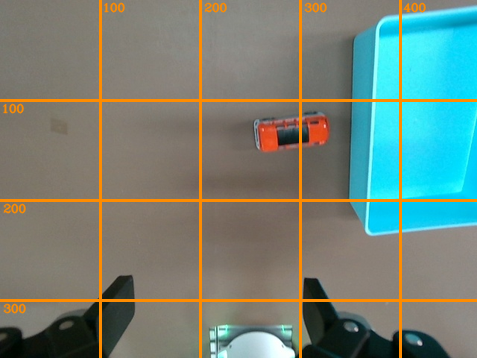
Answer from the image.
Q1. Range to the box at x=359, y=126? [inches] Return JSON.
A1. {"answer_in": 17}

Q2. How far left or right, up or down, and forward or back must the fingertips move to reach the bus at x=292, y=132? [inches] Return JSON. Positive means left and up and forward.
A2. {"left_in": -4, "up_in": 4, "forward_in": 12}

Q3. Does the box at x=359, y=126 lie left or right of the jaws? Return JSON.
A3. {"answer": "right"}

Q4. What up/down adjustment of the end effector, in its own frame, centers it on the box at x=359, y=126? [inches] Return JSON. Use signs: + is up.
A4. {"up_in": 4}

